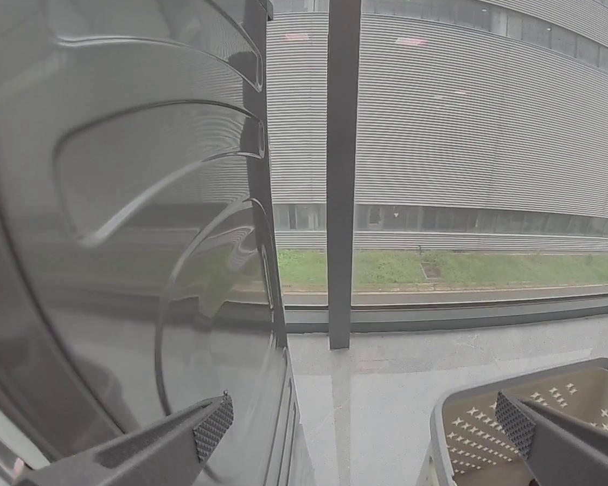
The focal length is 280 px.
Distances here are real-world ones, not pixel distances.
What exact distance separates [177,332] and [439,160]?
0.80 meters

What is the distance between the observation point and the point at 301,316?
0.95m

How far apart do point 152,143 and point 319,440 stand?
68.1 cm

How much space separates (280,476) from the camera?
39.6cm

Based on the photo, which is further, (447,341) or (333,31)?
(447,341)

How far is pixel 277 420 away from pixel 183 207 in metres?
0.38

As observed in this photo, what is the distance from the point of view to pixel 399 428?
1.888ft

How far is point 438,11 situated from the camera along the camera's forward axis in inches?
22.71

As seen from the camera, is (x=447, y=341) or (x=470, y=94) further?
(x=447, y=341)

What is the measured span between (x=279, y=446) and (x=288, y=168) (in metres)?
0.66

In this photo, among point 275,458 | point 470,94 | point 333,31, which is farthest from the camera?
point 470,94

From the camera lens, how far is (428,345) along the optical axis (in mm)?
823

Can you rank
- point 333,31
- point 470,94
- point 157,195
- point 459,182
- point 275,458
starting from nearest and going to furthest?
point 157,195
point 275,458
point 333,31
point 470,94
point 459,182

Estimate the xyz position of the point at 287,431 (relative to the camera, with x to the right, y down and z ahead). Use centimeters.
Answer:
(-4.3, 35.9, 48.0)

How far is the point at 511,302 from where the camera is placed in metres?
0.90

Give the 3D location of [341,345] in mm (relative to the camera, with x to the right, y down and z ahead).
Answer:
(113, 326, 853)

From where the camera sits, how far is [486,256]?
84.5cm

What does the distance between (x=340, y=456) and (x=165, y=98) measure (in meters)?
0.70

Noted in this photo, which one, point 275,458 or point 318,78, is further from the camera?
point 318,78

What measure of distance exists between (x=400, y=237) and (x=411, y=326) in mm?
314

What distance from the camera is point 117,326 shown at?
12.3 cm

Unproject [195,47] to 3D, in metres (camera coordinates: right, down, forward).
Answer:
(-0.082, -0.139, 0.179)

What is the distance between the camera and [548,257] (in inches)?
32.07
